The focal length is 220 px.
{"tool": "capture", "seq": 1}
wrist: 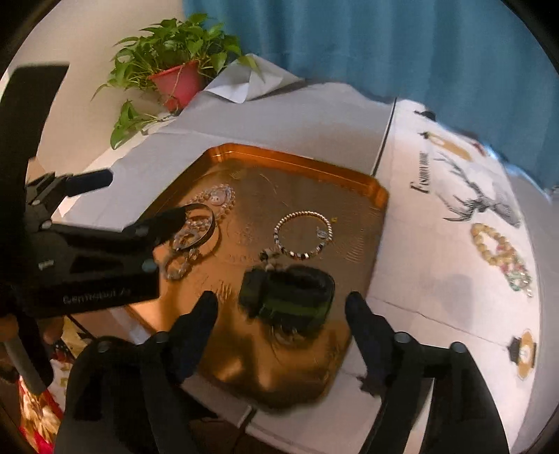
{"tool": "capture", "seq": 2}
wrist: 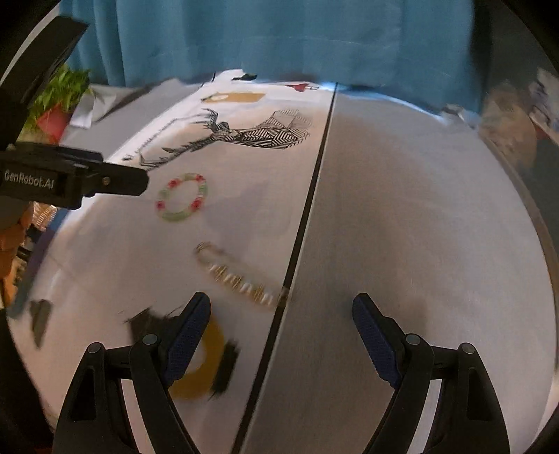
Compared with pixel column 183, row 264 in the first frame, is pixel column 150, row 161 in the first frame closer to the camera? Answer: No.
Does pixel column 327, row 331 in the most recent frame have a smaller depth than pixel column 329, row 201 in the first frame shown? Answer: Yes.
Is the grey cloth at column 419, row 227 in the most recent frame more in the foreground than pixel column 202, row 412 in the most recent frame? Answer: No.
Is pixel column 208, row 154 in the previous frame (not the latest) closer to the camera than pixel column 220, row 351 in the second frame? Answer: No.
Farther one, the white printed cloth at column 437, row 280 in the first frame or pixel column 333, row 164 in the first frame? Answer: Pixel column 333, row 164 in the first frame.
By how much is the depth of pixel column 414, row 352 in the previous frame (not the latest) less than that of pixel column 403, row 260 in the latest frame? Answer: 7.2 cm.
